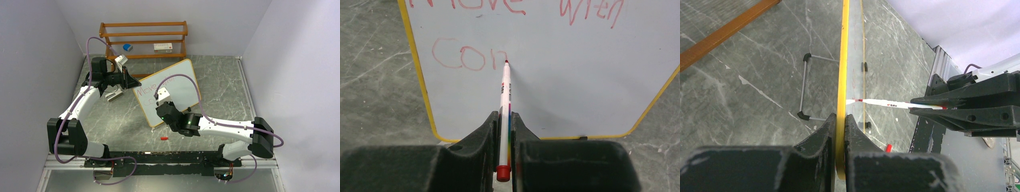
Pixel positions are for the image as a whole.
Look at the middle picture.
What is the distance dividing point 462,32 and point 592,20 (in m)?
0.14

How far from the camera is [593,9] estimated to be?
182mm

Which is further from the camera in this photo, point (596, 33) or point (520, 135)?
point (596, 33)

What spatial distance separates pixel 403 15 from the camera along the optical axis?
0.17 meters

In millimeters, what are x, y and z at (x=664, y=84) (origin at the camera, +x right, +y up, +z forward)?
(227, 16, 257)

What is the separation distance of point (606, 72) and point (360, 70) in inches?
15.89

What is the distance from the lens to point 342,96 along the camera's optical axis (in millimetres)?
288

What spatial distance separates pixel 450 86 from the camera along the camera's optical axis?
222 mm

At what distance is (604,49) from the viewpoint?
0.21m

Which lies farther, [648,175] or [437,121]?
[648,175]

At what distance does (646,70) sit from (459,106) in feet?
0.87

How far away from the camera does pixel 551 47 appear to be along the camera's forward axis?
204 millimetres

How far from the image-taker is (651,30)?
8.00 inches

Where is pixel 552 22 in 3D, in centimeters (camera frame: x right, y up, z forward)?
(4.2, 7.8, 18.7)

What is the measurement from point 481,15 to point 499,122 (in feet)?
0.37

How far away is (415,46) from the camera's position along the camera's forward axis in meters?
0.19

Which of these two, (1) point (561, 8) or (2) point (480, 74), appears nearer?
(1) point (561, 8)
